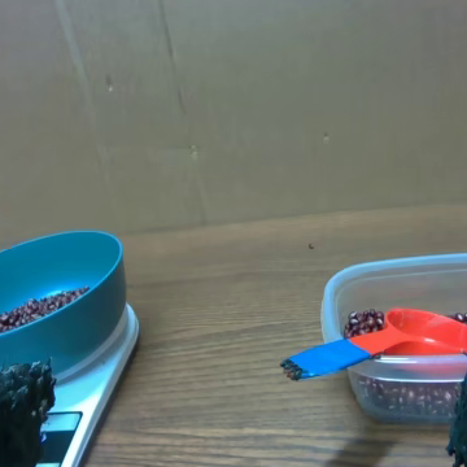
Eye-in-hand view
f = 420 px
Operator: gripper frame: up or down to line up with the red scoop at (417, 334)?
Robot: Down.
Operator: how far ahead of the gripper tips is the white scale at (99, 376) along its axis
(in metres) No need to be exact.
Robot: 0.19 m.
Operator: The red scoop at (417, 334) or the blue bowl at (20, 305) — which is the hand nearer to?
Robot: The red scoop.
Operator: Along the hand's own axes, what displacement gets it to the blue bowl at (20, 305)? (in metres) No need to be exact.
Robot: Left 0.24 m, down 0.17 m, forward 0.27 m.
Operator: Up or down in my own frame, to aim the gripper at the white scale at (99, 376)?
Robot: Down.
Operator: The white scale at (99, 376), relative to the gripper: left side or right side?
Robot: Left.
